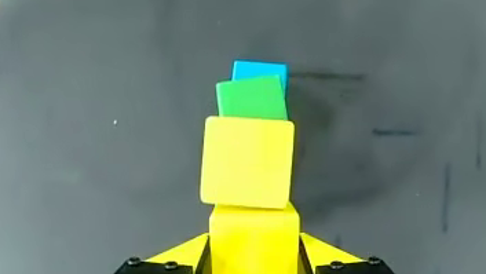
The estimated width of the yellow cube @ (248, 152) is 0.030 m.
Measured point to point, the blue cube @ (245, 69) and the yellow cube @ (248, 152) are 0.076 m apart.
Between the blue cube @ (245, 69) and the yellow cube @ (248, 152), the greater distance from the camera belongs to the blue cube.
